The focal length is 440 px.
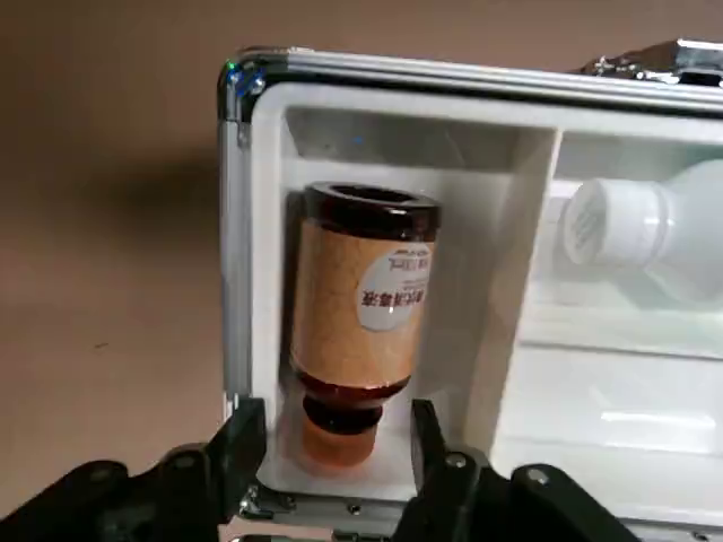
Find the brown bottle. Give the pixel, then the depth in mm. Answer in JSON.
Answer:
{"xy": [360, 299], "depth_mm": 130}

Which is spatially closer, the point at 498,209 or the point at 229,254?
the point at 229,254

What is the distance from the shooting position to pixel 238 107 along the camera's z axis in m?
0.117

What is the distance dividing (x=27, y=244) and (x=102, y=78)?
0.107 meters

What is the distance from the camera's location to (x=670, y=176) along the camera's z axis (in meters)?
0.142

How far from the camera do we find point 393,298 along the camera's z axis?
0.132 metres

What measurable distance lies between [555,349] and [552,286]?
1.13 inches

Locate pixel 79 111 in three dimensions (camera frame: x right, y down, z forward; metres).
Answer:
(-0.150, -0.088, 0.230)

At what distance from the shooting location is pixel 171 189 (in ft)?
0.792

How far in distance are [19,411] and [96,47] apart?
23.6 cm

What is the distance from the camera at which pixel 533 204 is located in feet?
0.446

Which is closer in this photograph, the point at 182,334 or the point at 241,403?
the point at 241,403

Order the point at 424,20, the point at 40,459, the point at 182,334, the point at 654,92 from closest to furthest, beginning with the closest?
the point at 654,92, the point at 424,20, the point at 182,334, the point at 40,459

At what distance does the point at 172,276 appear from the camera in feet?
0.844

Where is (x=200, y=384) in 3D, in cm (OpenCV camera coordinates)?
(-10.4, 6.9, 28.0)

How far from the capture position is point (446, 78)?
11.4 centimetres

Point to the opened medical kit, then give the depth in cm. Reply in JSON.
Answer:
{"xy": [235, 282], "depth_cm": 13.2}

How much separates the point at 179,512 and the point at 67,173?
0.750ft

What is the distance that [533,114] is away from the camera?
11.9cm
